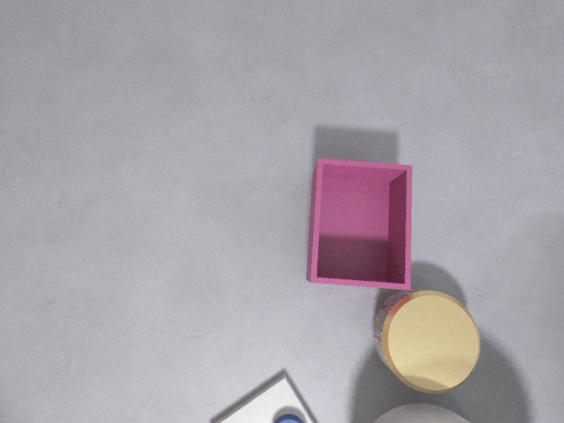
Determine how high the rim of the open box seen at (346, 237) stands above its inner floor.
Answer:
Around 1.8 inches.
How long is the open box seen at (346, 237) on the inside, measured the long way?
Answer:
Around 3.8 inches.
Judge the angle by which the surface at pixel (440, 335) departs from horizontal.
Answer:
Around 0 deg.
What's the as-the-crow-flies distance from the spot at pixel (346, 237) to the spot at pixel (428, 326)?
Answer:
Around 4.1 inches.
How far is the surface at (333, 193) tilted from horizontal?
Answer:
Around 0 deg.
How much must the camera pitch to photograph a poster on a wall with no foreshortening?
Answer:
Around 81 deg.
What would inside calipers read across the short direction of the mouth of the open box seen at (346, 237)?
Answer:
Around 2.9 inches.
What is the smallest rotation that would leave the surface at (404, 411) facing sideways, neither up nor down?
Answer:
Around 6 deg.
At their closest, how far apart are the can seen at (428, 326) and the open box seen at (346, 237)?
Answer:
Around 0.3 inches.
